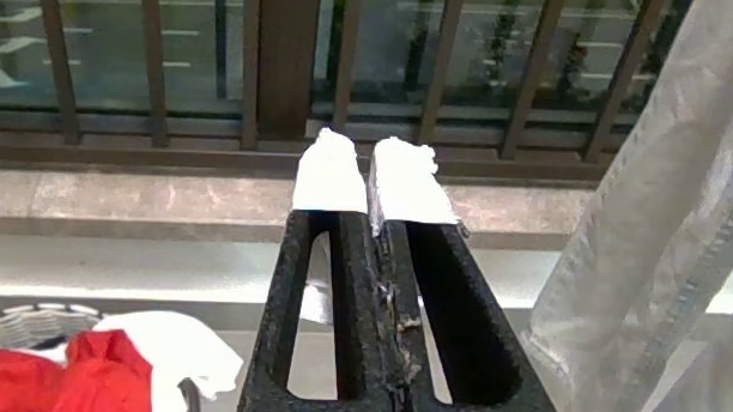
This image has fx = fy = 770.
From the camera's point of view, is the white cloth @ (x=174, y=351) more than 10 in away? yes
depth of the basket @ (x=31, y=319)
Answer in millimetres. 874 mm
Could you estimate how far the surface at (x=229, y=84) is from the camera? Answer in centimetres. 109.1 cm
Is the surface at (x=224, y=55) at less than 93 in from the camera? yes
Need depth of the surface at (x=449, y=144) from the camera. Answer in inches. 45.5 in
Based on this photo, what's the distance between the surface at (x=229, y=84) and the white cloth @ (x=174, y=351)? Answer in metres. 0.421 m
